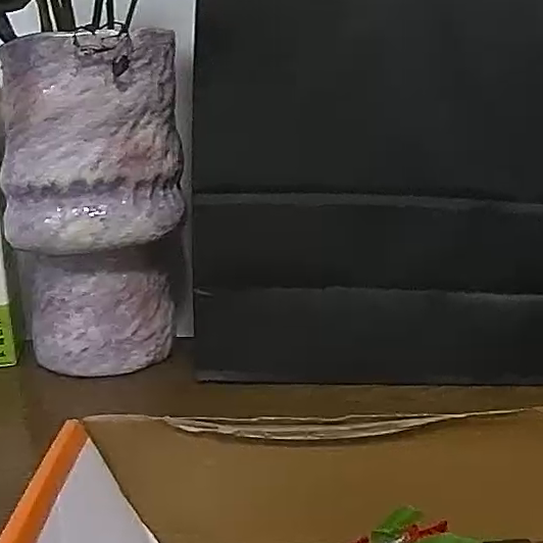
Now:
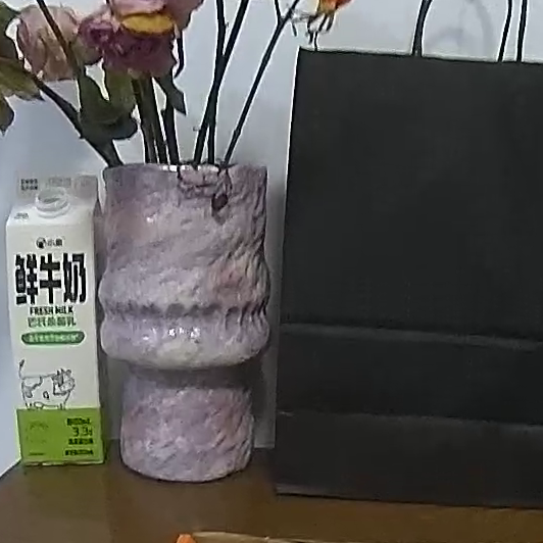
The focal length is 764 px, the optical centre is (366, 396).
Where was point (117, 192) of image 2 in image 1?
[13, 68]
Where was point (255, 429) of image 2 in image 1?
[176, 315]
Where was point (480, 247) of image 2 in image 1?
[409, 99]
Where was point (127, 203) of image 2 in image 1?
[22, 78]
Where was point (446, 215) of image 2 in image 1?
[370, 66]
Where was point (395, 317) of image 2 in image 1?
[318, 179]
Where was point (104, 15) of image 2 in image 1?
out of view
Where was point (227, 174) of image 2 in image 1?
[127, 36]
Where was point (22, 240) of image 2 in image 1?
out of view
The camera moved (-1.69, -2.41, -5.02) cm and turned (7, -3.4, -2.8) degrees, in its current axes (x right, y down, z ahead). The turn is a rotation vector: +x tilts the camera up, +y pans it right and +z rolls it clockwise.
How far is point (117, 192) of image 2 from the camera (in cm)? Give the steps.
Same point in image 1: (13, 68)
Lens distortion: too large to triangulate
Estimated depth ≈ 51.5 cm
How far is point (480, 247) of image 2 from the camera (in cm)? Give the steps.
Same point in image 1: (409, 99)
Lens distortion: too large to triangulate
Estimated depth ≈ 52.0 cm
